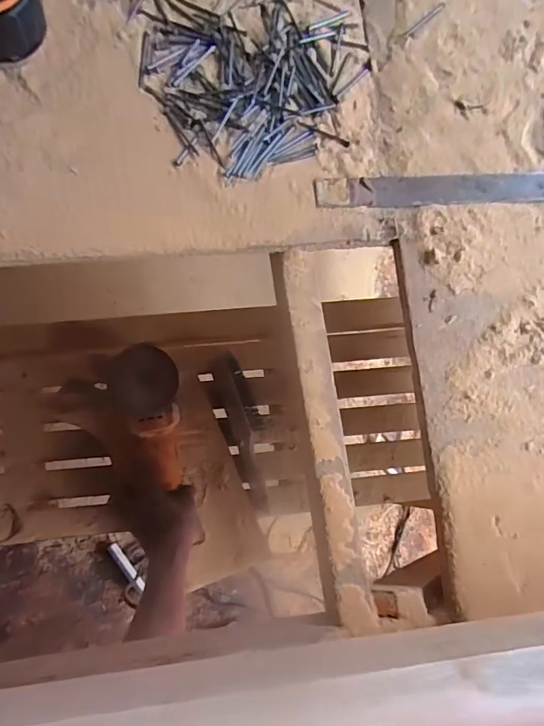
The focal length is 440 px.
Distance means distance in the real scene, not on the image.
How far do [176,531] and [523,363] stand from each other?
39.9 cm

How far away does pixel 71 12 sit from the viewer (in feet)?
1.336

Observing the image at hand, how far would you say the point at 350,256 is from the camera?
402mm

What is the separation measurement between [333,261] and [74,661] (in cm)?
38.5

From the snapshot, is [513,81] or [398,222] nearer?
[398,222]

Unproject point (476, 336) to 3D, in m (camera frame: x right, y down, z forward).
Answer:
(0.169, -0.018, 0.389)

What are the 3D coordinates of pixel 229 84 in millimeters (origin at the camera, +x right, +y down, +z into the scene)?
(-39, -236, 415)

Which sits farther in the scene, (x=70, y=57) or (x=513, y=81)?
(x=513, y=81)

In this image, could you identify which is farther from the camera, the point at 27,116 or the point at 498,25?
the point at 498,25

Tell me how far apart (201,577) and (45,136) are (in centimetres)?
55.3

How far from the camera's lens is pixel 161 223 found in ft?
1.233

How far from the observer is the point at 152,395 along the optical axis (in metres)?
0.559

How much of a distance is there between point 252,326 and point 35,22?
1.304ft

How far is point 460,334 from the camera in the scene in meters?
0.389

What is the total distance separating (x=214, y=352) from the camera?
664mm

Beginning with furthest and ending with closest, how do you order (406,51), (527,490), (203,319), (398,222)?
(203,319) > (406,51) > (398,222) > (527,490)

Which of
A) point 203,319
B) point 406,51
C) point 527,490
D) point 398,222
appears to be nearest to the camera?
point 527,490

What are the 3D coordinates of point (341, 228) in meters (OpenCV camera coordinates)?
(0.057, -0.111, 0.399)

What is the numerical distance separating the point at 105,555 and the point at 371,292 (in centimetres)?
92.1

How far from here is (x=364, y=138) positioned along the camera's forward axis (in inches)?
16.73

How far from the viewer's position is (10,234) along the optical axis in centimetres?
34.8

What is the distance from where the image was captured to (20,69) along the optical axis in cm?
38.5

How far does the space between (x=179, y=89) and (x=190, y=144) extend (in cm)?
5.2
